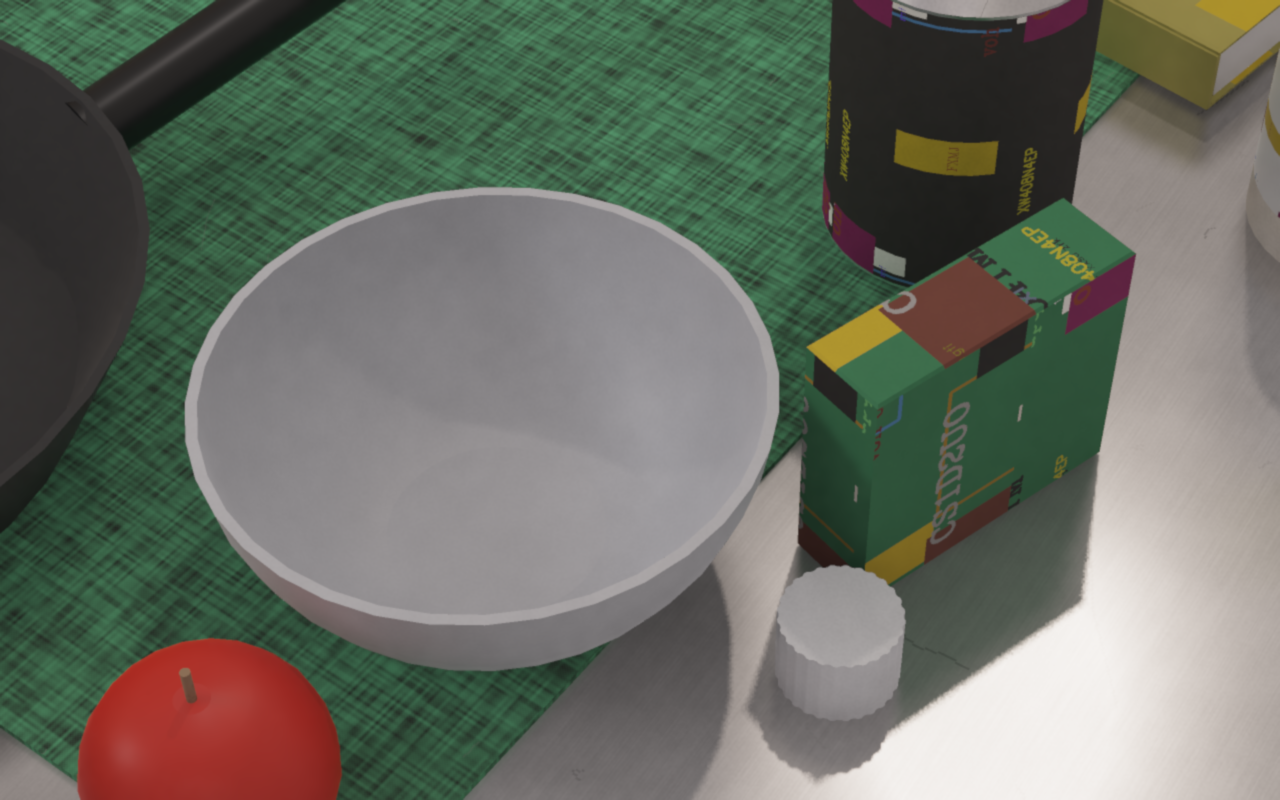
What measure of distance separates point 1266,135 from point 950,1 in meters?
0.13

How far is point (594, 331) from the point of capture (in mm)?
664

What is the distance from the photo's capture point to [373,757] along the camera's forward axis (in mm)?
600

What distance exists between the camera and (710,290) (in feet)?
2.08

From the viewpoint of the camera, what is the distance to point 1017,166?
666mm

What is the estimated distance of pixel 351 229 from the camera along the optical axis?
64.5 centimetres

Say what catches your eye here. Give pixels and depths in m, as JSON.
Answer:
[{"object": "bowl", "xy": [483, 424], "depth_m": 0.667}, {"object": "box", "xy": [961, 394], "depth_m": 0.596}]

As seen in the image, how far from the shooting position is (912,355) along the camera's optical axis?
0.59 metres

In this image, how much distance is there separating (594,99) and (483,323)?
0.13m

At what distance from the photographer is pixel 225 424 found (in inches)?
24.35

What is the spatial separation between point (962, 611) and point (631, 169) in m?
0.19

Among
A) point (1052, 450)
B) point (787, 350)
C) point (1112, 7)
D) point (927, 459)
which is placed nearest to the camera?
point (927, 459)

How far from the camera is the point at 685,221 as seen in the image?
2.393ft

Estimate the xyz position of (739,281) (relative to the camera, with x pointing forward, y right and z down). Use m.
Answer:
(0.711, 0.029, -0.035)

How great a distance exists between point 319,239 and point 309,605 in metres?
0.12

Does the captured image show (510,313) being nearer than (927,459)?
No

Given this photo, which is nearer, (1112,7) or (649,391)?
(649,391)

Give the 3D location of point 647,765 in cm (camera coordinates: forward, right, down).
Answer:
(59.9, 0.2, 9.1)
